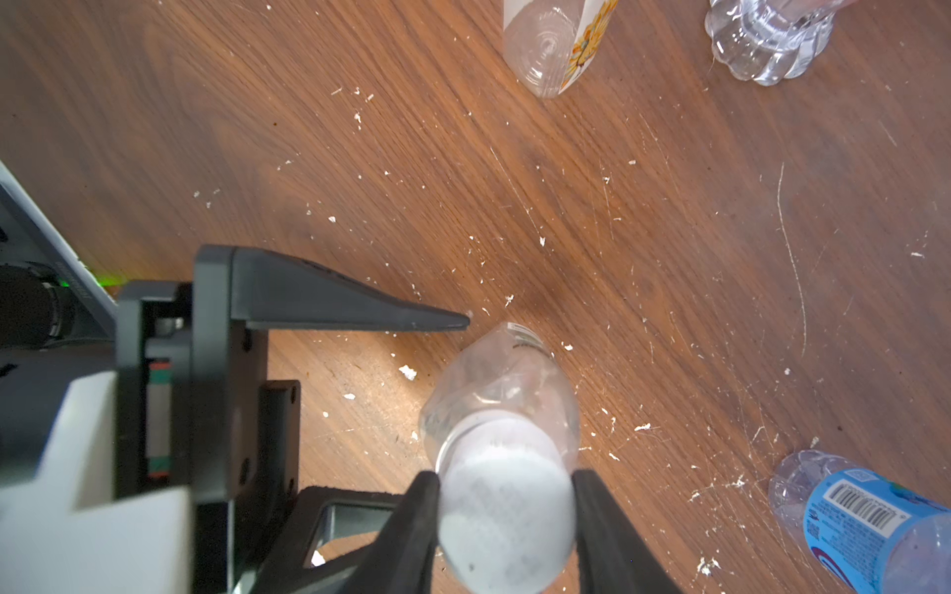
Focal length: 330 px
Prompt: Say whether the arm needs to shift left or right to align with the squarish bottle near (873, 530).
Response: right

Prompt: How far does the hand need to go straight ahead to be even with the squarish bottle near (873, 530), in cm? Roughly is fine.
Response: 6cm

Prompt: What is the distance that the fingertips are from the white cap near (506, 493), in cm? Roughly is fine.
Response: 1cm

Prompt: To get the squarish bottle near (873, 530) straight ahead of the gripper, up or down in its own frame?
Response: down

